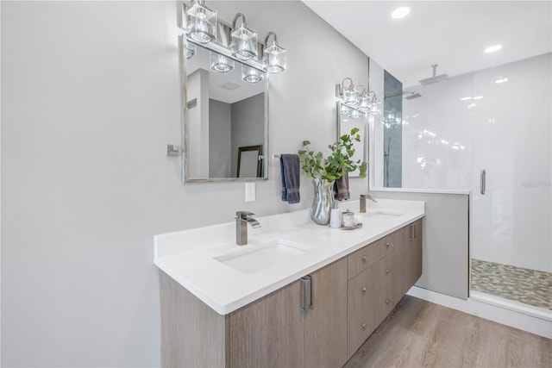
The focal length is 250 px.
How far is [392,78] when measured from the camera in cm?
287

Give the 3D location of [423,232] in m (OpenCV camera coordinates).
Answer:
(1.41, 0.46, 2.39)

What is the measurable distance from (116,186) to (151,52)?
615 millimetres

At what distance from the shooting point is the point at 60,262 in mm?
915

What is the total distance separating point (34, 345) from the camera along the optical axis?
87cm

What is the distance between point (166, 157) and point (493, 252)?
352 centimetres

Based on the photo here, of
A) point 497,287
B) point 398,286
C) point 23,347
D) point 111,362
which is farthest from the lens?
point 497,287

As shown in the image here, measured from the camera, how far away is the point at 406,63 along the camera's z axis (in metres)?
2.64

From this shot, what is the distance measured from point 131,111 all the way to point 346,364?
6.17 ft

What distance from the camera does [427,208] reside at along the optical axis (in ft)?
7.80

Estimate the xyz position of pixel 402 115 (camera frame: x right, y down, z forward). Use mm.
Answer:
(1490, -814, 2934)

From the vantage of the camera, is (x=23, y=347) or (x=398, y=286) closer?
(x=23, y=347)

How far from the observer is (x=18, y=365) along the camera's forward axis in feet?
2.77

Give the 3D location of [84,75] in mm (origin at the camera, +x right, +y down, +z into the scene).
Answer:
(-730, -414, 947)

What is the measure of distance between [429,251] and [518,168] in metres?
1.46

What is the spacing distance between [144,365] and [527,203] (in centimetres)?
364

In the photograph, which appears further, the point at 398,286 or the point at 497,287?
the point at 497,287

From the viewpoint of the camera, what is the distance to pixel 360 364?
5.19 ft

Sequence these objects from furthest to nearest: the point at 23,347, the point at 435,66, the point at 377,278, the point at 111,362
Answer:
1. the point at 435,66
2. the point at 377,278
3. the point at 111,362
4. the point at 23,347

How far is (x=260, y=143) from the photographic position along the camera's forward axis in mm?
1572

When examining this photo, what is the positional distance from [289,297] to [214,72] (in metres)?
1.17

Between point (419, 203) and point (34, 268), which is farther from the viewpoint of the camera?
point (419, 203)

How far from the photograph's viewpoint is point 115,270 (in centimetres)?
103
